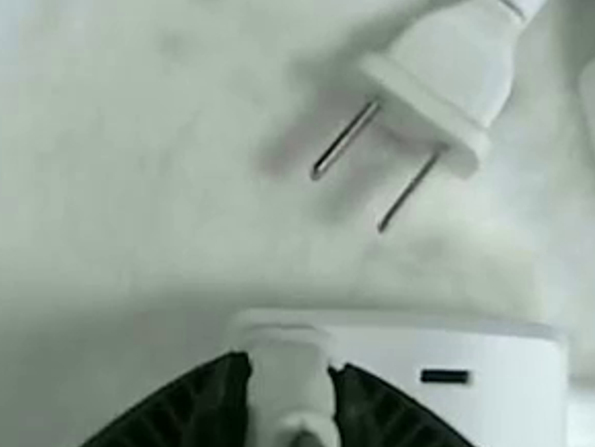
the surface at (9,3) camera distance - 0.143 m
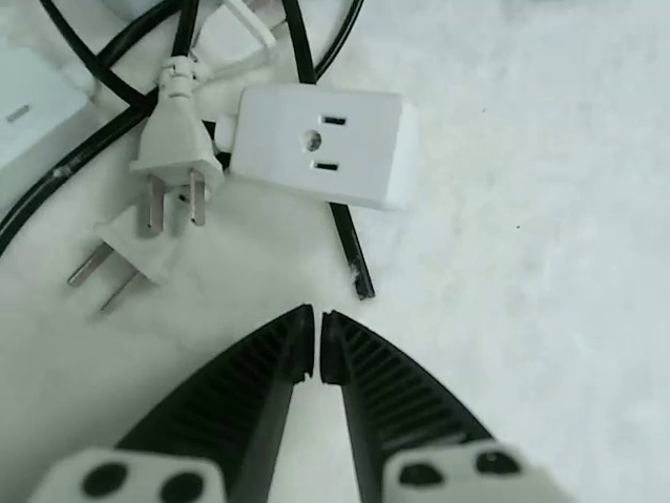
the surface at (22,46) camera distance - 0.153 m
